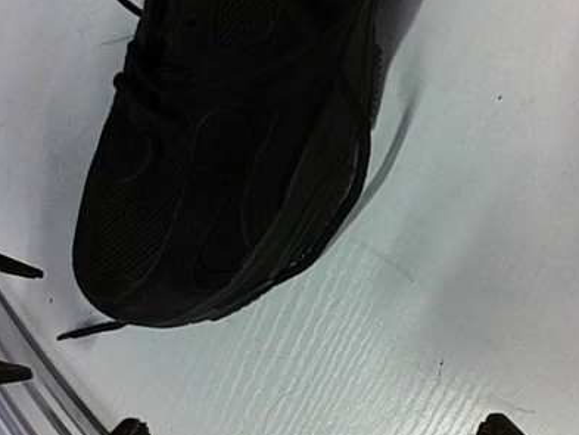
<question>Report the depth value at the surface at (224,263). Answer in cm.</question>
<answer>17.7 centimeters</answer>
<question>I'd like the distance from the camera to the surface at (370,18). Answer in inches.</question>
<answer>6.5 inches</answer>
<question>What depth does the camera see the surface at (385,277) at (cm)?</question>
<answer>19.0 centimeters</answer>
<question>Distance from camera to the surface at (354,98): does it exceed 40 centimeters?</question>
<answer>No</answer>
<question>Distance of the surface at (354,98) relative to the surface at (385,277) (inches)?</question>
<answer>2.7 inches</answer>
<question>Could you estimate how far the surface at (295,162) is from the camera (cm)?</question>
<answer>16.7 centimeters</answer>
